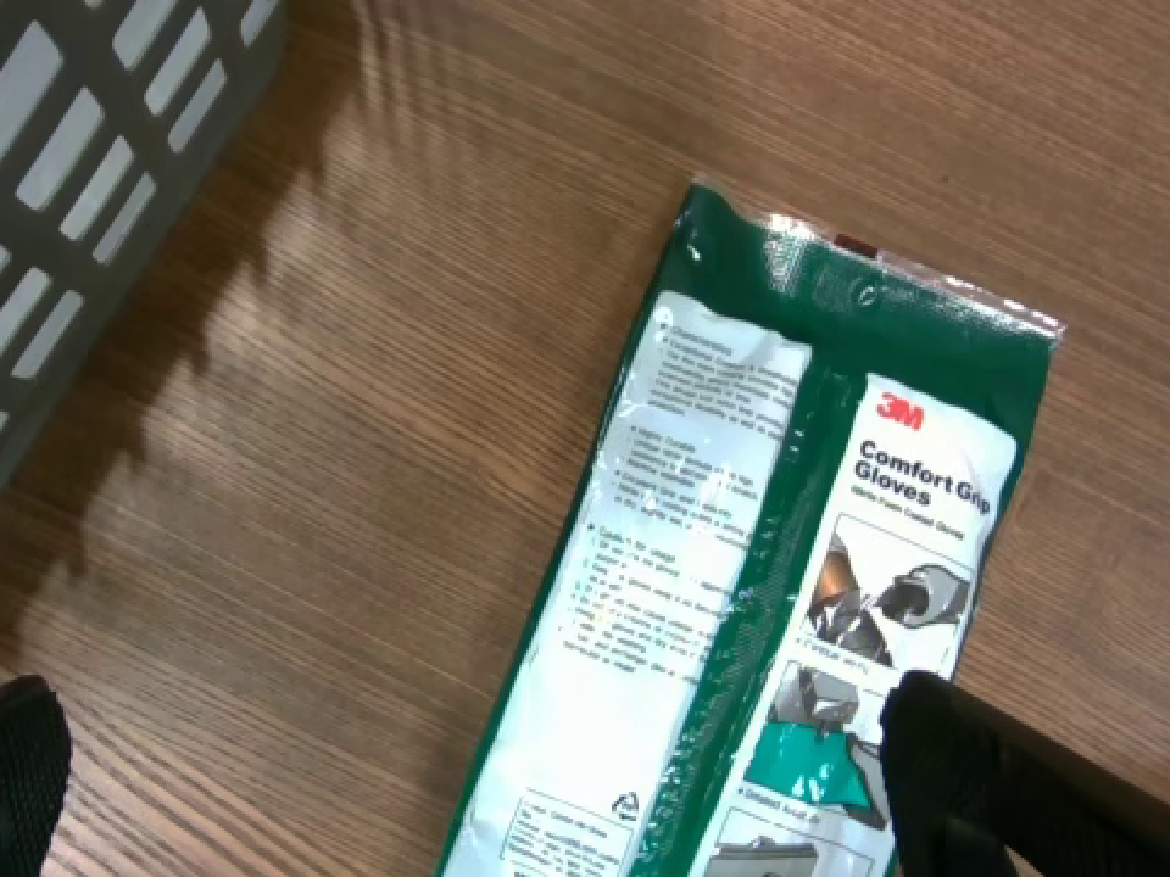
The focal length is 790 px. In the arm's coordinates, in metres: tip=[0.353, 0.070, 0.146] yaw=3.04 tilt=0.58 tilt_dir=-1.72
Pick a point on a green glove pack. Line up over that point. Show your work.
Green glove pack: at (795, 490)
Going straight down, the gripper lands at: (460, 606)
Gap right in the picture ≈ 0.102 m
Gap up in the picture ≈ 0.037 m
Picture right, in the arm's axes = (cos(yaw), sin(yaw)) = (cos(3.04), sin(3.04)) = (-0.995, 0.101)
Picture up, in the arm's axes = (-sin(yaw), cos(yaw)) = (-0.101, -0.995)
Move = gap right * picture right + gap up * picture up = 0.102 * (-0.995, 0.101) + 0.037 * (-0.101, -0.995) = (-0.105, -0.027) m
Goal = tip + move = (0.353, 0.070) + (-0.105, -0.027) = (0.248, 0.043) m
Length of the move = sqrt((-0.105)^2 + (-0.027)^2) = 0.108 m
Lined up to begin with (within 0.02 m)? 0.108 >= 0.02, so no
